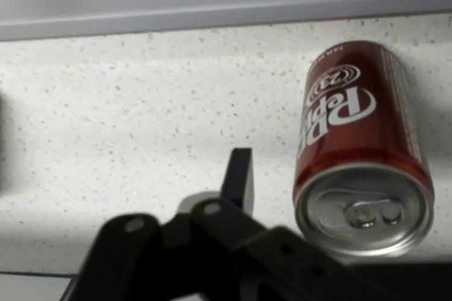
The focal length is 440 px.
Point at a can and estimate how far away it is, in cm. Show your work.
Location: (363, 191)
Edges: (298, 148), (420, 148)
Apparent size = 420 - 298 = 122 px
True size ≈ 4.9 cm
Depth = focal length * true size / apparent size = 440 * 4.9 / 122 = 17.7 cm
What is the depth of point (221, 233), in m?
0.101
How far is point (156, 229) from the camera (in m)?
0.104
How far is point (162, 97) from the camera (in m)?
0.278
